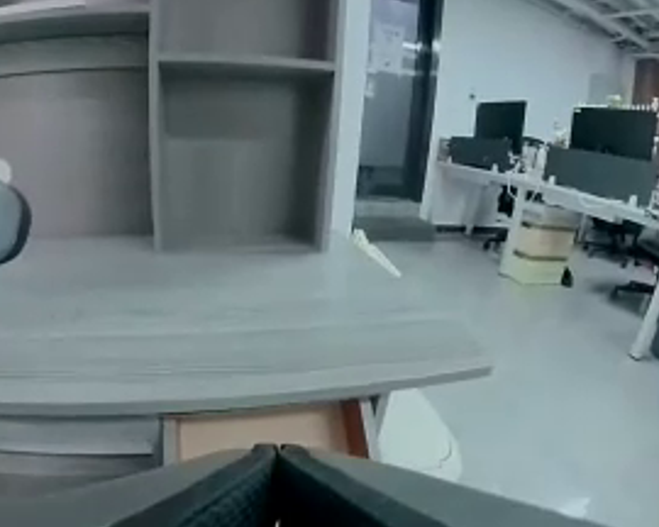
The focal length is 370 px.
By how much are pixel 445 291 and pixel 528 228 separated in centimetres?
86.3

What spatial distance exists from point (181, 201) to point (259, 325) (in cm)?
36.2

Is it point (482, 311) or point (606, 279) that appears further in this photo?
point (606, 279)

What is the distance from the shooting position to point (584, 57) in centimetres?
370.5

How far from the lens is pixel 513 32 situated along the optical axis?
3.424 m

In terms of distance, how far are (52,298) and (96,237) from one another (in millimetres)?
240

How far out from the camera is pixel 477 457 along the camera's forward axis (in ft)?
3.831

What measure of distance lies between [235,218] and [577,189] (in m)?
2.381

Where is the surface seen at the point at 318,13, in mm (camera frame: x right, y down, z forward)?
(-8, -400, 526)

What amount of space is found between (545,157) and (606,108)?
604mm

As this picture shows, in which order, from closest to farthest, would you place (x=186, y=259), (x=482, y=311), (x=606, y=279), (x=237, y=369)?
(x=237, y=369) → (x=186, y=259) → (x=482, y=311) → (x=606, y=279)

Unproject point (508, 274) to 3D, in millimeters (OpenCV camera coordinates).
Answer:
(1467, 89, 2925)

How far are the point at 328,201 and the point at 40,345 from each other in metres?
0.425

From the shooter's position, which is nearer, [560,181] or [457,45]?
[560,181]

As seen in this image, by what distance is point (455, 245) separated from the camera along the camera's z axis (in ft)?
12.286

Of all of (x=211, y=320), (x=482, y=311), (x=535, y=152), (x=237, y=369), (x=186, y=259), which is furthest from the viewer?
(x=535, y=152)

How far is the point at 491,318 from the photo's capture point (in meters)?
2.203

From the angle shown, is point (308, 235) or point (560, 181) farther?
point (560, 181)

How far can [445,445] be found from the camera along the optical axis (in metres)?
0.652

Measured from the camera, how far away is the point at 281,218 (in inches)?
26.47

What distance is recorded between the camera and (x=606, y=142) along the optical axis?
6.539ft

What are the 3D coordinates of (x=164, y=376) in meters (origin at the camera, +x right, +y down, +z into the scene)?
(-0.124, 0.087, 0.256)

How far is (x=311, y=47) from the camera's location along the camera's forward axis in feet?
1.847
